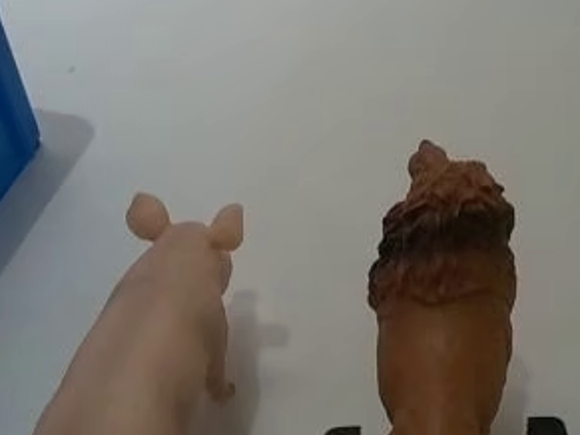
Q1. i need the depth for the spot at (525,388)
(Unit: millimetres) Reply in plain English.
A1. The estimated depth of the spot at (525,388) from the camera is 213 millimetres.

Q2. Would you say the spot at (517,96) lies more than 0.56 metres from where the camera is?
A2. no

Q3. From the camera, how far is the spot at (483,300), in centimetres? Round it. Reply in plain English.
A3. The spot at (483,300) has a depth from the camera of 17 centimetres.

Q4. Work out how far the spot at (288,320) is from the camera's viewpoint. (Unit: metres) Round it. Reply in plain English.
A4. Looking through the camera, the spot at (288,320) is about 0.24 metres away.

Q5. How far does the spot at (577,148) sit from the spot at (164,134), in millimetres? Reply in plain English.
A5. Straight-line distance, the spot at (164,134) to the spot at (577,148): 160 millimetres.

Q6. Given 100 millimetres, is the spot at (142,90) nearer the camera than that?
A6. no

